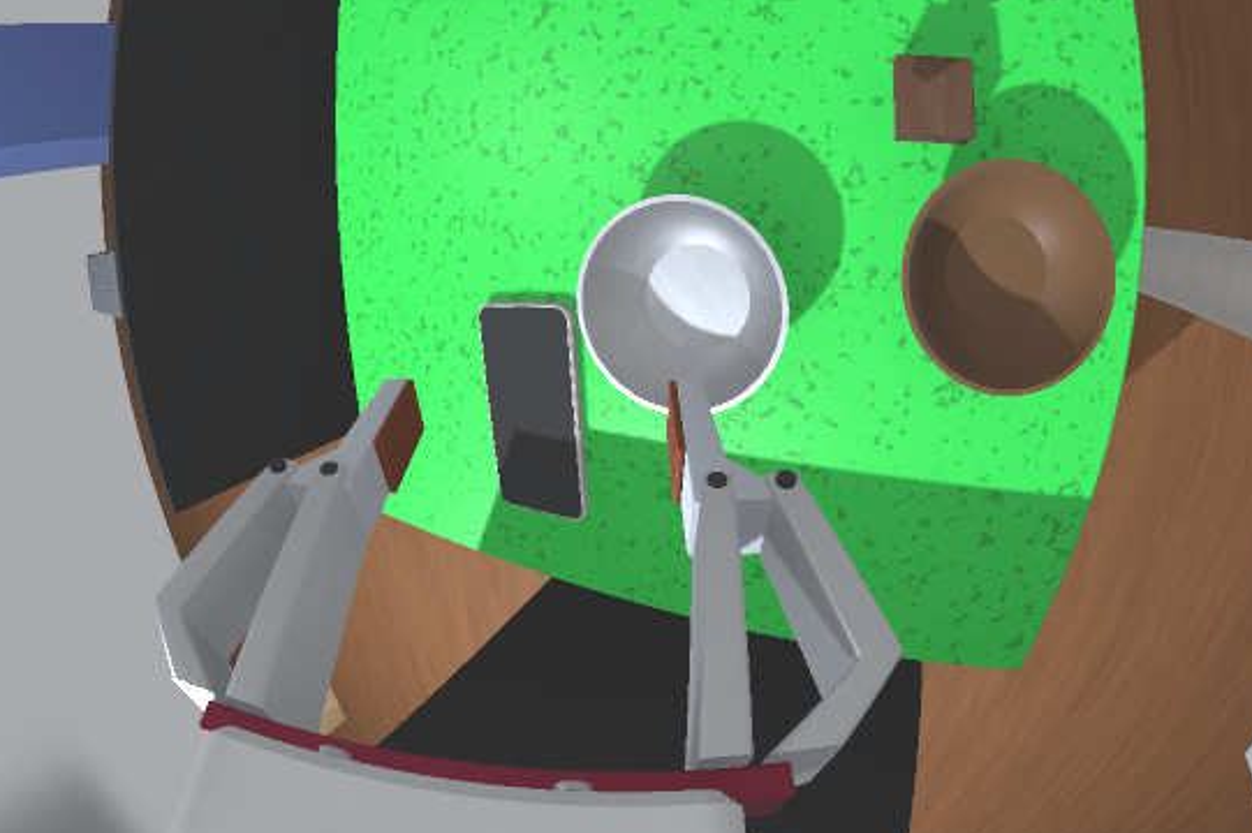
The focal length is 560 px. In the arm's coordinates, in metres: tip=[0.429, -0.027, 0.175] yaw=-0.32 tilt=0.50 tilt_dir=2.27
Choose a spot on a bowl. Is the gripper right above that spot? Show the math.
Bowl: at (681, 301)
Spot straight below the gripper: (707, 307)
Error right in the picture ≈ -0.014 m
Error up in the picture ≈ 0.002 m
Picture right, in the arm's axes = (cos(yaw), sin(yaw)) = (cos(-0.32), sin(-0.32)) = (0.949, -0.315)
Picture up, in the arm's axes = (-sin(yaw), cos(yaw)) = (0.315, 0.949)
Move = error right × picture right + error up × picture up = -0.014 × (0.949, -0.315) + 0.002 × (0.315, 0.949) = (-0.013, 0.006) m
New position = tip + move = (0.429, -0.027) + (-0.013, 0.006) = (0.416, -0.021) m
Length of the move = √((-0.013)² + 0.006²) = 0.014 m
Lined up (within 0.02 m)? 0.014 < 0.02, so yes
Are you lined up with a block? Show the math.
Block: at (933, 98)
Spot straight below the gripper: (707, 307)
Error right in the picture ≈ 0.111 m
Error up in the picture ≈ 0.107 m
Picture right, in the arm's axes = (cos(yaw), sin(yaw)) = (cos(-0.32), sin(-0.32)) = (0.949, -0.315)
Picture up, in the arm's axes = (-sin(yaw), cos(yaw)) = (0.315, 0.949)
Move = error right × picture right + error up × picture up = 0.111 × (0.949, -0.315) + 0.107 × (0.315, 0.949) = (0.139, 0.067) m
New position = tip + move = (0.429, -0.027) + (0.139, 0.067) = (0.568, 0.040) m
Length of the move = √(0.139² + 0.067²) = 0.154 m
Lined up (within 0.02 m)? 0.154 ≥ 0.02, so no
